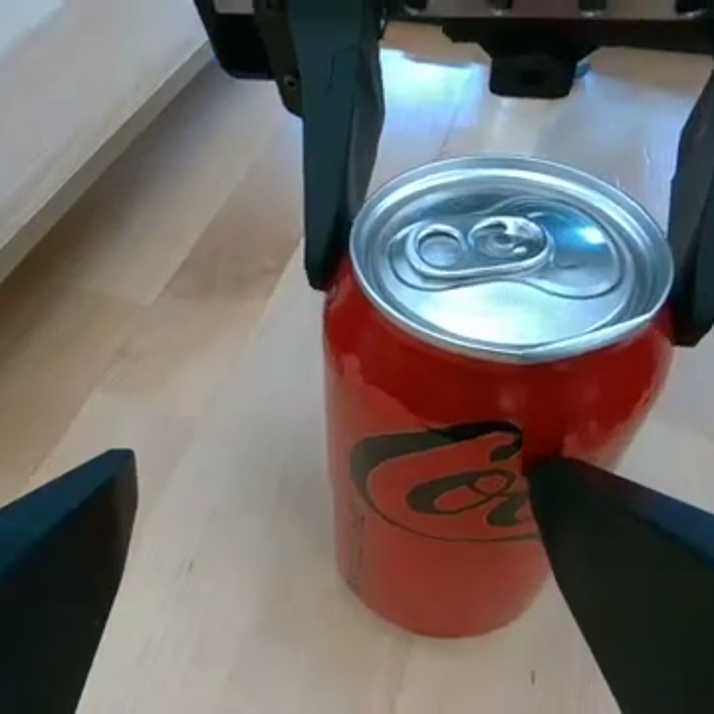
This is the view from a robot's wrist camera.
From the look of it, the red canned beverage located at (498, 344) is 10.4 cm from the camera.
The red canned beverage located at (498, 344) is approximately 5.9 cm in width.
